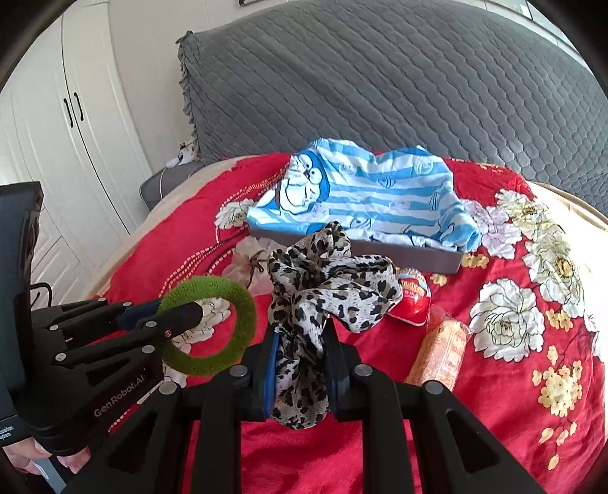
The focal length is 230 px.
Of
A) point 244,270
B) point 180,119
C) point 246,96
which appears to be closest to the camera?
point 244,270

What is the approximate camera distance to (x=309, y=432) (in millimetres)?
158

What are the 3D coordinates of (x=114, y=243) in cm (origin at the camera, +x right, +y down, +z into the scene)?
(-120.7, -14.5, 114.2)

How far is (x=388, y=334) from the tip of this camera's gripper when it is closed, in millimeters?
121

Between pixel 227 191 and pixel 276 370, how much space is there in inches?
18.76

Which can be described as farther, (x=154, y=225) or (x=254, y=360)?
(x=154, y=225)

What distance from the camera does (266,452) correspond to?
0.147 metres

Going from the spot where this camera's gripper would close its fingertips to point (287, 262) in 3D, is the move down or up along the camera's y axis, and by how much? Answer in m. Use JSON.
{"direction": "up", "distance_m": 0.038}

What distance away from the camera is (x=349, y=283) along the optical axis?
0.100 metres

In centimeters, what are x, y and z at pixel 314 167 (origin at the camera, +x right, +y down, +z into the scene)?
(2.4, -19.6, 43.8)

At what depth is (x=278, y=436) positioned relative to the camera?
6.21 inches

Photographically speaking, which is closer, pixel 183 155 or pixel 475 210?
pixel 475 210

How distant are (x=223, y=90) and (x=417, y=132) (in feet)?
2.114

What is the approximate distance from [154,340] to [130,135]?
1684mm

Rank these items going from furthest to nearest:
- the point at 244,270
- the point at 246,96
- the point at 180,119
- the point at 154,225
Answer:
the point at 180,119, the point at 246,96, the point at 154,225, the point at 244,270

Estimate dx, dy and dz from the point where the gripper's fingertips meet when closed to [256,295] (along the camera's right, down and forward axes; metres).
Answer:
(-0.056, -0.001, 0.148)

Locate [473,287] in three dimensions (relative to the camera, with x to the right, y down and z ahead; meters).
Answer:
(0.198, 0.025, 0.216)

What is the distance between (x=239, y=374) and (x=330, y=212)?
33.7 cm

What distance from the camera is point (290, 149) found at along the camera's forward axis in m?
0.690

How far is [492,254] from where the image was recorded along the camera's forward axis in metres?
0.235

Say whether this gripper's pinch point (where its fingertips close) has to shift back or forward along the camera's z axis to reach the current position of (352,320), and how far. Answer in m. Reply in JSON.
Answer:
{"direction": "back", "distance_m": 0.034}

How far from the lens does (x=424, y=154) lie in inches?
13.06

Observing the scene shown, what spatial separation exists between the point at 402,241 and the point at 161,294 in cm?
34.3

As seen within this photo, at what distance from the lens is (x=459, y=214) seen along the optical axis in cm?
22.5

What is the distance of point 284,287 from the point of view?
11.4cm

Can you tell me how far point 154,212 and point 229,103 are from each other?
450 millimetres

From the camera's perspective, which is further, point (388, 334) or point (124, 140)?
point (124, 140)
